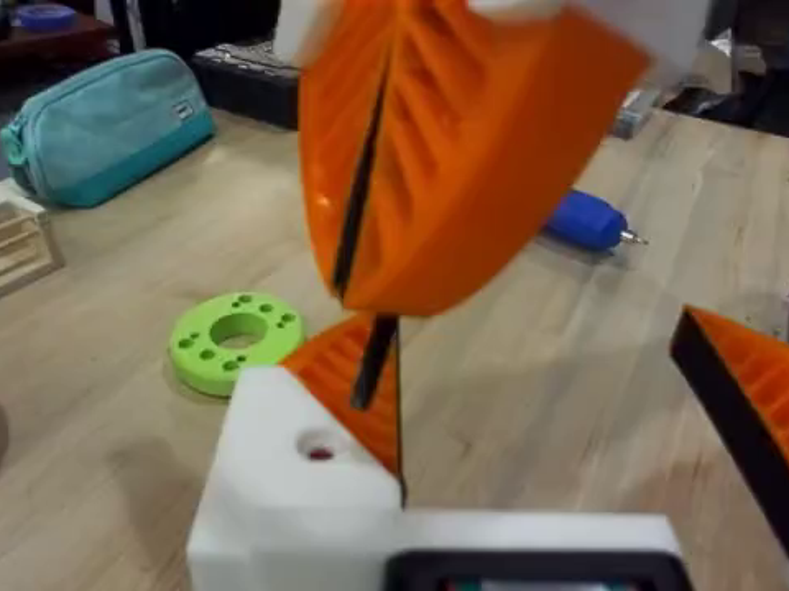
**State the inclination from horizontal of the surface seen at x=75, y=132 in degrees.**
60°

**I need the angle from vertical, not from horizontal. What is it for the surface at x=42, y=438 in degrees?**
90°

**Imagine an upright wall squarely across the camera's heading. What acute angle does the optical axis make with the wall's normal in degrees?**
37°

